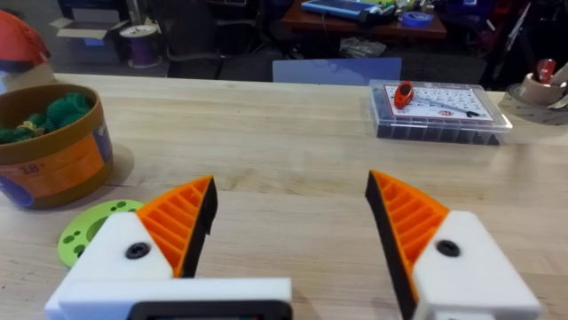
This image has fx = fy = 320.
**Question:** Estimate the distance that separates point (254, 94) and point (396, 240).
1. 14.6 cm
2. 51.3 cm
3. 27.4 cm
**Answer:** 2.

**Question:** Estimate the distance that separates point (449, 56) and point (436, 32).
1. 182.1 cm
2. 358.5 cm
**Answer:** 1.

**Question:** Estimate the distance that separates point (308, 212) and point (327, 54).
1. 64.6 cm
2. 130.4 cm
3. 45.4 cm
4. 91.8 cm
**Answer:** 2.

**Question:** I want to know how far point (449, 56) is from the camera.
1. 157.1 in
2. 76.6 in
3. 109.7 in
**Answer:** 3.

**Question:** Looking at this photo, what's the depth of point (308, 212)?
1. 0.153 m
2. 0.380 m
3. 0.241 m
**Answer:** 2.

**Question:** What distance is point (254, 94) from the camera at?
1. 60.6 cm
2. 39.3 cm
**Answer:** 1.

